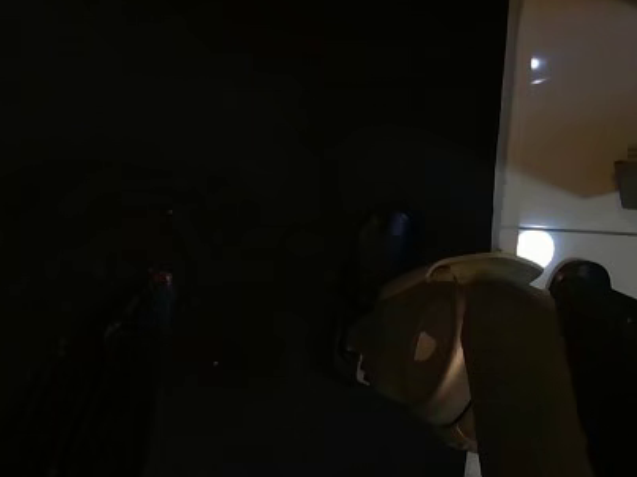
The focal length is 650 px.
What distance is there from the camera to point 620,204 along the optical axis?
701 millimetres

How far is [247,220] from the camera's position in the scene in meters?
0.64

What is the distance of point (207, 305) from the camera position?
64.9cm

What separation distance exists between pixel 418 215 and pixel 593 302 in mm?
569

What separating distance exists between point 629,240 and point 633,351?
2.287ft

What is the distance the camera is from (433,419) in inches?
12.59

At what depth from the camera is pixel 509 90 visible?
2.175ft

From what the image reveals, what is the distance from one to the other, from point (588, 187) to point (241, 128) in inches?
15.00

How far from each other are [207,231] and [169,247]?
40 mm

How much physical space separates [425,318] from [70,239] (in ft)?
1.35

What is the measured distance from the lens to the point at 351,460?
2.231 feet

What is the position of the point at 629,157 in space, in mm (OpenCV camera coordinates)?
(323, -85, 655)

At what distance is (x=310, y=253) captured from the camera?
0.65 meters

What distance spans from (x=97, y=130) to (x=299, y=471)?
402 mm

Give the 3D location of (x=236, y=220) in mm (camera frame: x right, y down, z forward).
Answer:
(-82, -19, 638)

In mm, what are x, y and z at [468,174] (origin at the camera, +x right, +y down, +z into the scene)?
(157, -68, 665)

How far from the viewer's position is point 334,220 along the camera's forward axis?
2.125 feet

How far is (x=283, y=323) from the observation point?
2.165ft
